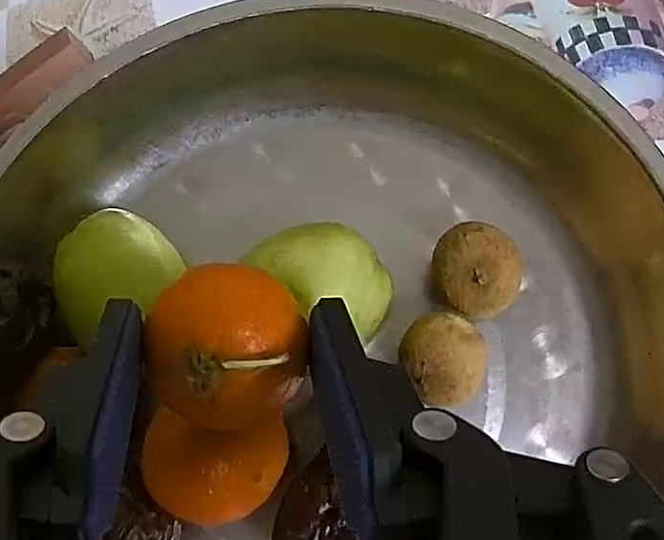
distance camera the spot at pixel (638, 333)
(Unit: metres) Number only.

0.160

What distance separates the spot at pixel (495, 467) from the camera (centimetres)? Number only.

8.0

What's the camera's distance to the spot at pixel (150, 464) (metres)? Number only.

0.140

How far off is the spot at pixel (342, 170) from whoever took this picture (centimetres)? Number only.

18.8

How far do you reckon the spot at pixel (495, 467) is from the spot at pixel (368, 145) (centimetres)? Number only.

12.9

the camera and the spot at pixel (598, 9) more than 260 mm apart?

No

